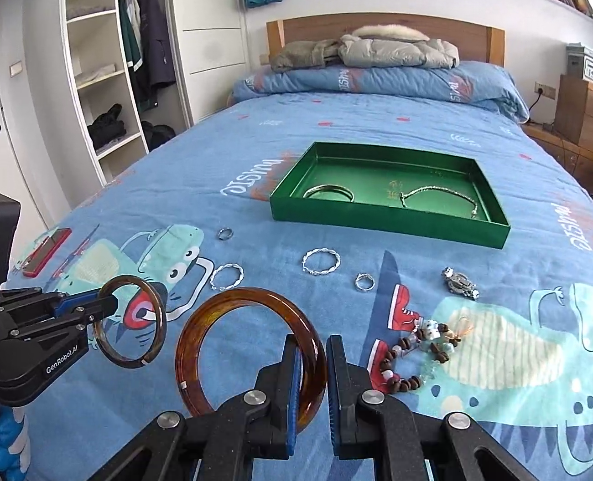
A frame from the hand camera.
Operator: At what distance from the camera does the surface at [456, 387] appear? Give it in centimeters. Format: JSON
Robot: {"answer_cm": 17.1}
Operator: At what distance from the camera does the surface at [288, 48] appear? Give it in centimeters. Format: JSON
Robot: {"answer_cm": 129.6}
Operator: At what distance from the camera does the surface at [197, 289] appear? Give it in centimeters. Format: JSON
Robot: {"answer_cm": 29.9}
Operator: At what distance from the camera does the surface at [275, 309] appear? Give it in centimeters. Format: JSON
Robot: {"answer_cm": 12.2}
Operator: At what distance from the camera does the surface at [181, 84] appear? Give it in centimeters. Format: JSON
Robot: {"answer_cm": 138.1}
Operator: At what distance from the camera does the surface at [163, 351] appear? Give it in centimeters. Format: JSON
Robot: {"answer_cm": 23.9}
